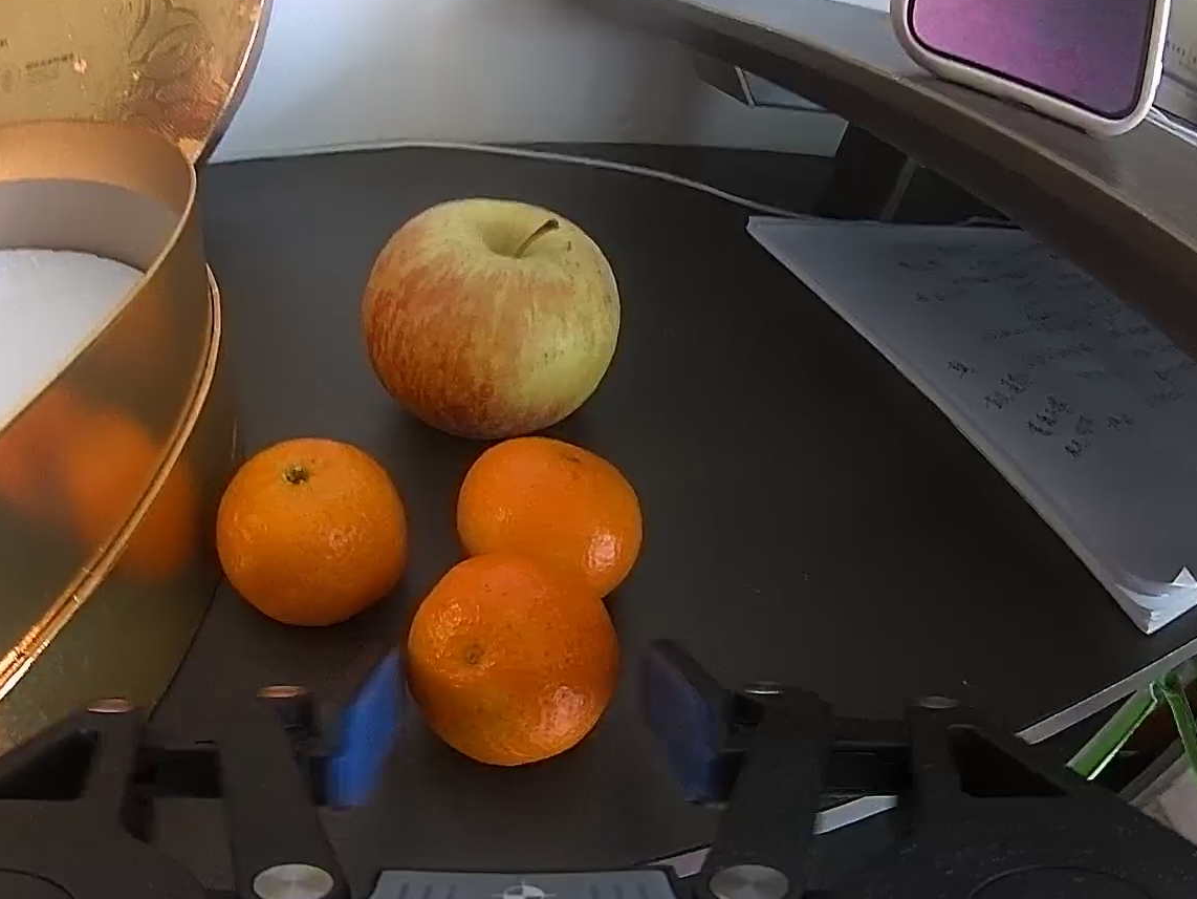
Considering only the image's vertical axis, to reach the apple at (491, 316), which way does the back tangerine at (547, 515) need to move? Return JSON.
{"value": "up"}
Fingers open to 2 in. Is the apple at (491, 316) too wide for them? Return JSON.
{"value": true}
